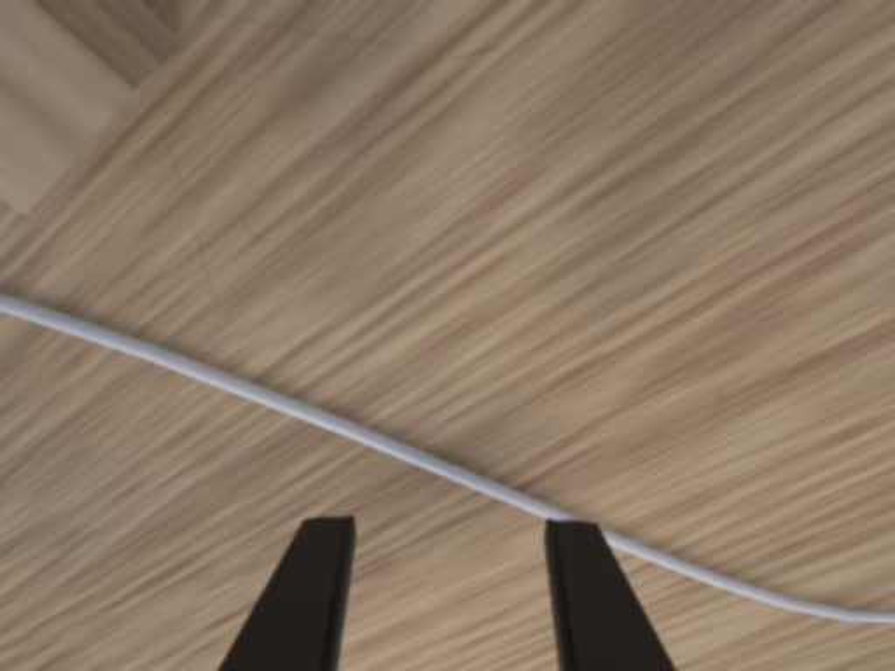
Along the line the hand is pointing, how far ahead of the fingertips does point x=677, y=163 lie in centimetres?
Approximately 3.4cm.
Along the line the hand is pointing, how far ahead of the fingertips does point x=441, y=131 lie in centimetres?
Approximately 3.3cm.
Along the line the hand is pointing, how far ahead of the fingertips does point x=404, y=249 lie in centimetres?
Approximately 3.3cm.
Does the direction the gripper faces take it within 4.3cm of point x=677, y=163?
no
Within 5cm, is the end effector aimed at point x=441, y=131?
no
